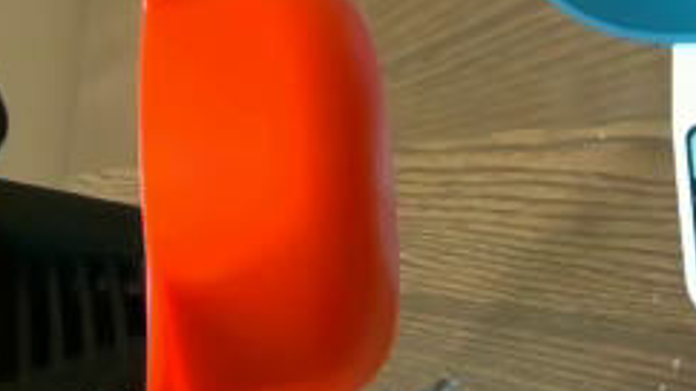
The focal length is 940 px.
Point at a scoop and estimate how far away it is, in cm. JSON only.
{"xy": [266, 136], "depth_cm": 10.3}
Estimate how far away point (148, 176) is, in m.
0.10
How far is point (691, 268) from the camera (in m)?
0.30
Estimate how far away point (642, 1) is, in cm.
25.0
